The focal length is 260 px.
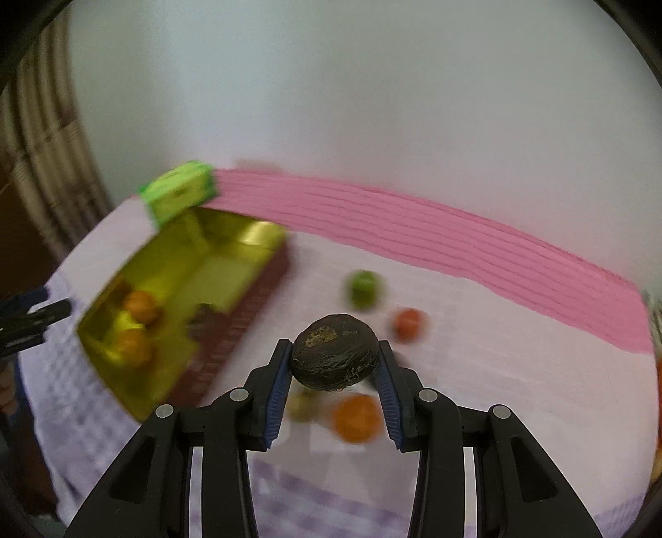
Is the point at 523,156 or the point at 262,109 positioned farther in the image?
the point at 262,109

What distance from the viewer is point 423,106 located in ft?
0.92

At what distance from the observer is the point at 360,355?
0.10 metres

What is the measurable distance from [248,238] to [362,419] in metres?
0.25

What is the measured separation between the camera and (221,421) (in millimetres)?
64

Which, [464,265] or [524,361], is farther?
[464,265]

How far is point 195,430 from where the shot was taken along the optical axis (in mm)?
63

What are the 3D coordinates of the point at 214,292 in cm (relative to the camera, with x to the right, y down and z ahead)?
(-13.5, 1.5, 26.9)

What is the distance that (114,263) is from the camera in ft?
1.01

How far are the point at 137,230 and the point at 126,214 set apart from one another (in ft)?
0.36

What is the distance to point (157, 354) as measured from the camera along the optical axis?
0.22 m

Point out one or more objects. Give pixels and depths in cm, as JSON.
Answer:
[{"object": "dark brown fruit", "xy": [335, 352], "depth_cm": 10.0}]

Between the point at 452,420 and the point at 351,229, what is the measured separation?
29.4 centimetres

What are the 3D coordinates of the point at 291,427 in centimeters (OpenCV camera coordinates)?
(-3.3, 11.7, 17.6)

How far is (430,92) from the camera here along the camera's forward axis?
260 millimetres

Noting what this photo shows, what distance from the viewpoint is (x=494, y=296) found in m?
0.26

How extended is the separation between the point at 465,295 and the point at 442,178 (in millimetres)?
195

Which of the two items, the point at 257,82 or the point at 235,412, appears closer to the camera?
the point at 235,412
